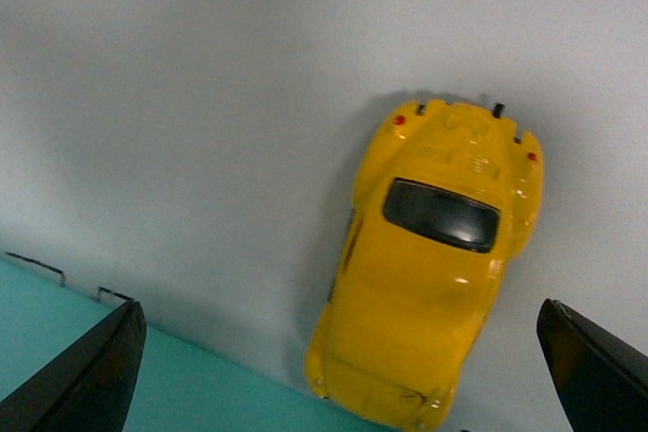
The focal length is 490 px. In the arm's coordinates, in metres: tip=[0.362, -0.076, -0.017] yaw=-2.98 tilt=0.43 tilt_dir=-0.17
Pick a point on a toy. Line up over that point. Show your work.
Toy: pixel (430, 261)
Going straight down, the gripper lands at: (355, 267)
Offset right in the image ≈ 0.017 m
Offset up in the image ≈ 0.006 m
Image right, in the arm's axes = (cos(yaw), sin(yaw)) = (cos(-2.98), sin(-2.98)) = (-0.987, -0.161)
Image up, in the arm's axes = (-sin(yaw), cos(yaw)) = (0.161, -0.987)
Move = offset right × image right + offset up × image up = 0.017 × (-0.987, -0.161) + 0.006 × (0.161, -0.987) = (-0.016, -0.009) m
Target = tip + move = (0.362, -0.076) + (-0.016, -0.009) = (0.346, -0.085) m
Distance to move = √((-0.016)² + (-0.009)²) = 0.018 m
Lined up before the move (within 0.02 m)? 0.018 < 0.02, so yes
